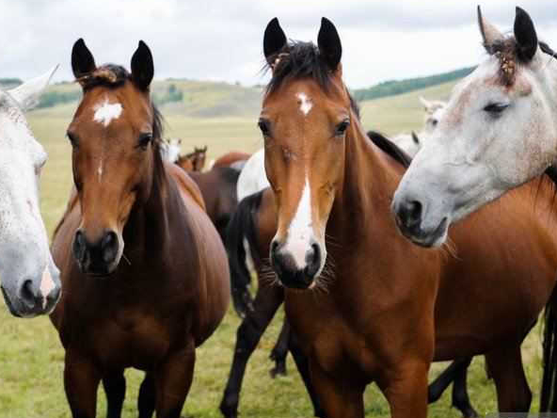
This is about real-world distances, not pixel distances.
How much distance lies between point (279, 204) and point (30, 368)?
5.29 m

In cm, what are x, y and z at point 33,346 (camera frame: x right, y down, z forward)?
(-275, 155, 768)

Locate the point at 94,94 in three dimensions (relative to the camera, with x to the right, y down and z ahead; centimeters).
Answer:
(-92, -57, 344)

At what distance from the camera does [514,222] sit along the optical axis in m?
4.05

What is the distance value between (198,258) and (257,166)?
4.88 meters

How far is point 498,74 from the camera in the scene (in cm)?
279

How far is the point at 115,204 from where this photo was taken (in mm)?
3168

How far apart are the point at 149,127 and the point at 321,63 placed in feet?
3.06

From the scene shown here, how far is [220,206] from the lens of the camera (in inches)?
408

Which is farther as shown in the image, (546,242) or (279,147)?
(546,242)

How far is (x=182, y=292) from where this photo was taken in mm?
3793

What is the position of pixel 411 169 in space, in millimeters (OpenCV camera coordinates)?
(529, -155, 2769)

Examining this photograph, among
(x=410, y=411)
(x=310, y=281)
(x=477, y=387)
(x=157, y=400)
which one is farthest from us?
(x=477, y=387)

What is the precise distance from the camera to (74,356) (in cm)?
378

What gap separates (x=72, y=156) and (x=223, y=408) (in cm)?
296

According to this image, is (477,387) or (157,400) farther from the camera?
(477,387)

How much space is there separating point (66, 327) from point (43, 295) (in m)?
1.23

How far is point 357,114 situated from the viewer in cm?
333

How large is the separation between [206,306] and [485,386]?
3423 millimetres

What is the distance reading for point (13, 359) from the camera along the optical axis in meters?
7.36

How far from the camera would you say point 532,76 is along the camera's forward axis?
2.81 meters

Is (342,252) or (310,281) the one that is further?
(342,252)

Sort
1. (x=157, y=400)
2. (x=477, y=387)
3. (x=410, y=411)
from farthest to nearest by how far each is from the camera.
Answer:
(x=477, y=387), (x=157, y=400), (x=410, y=411)
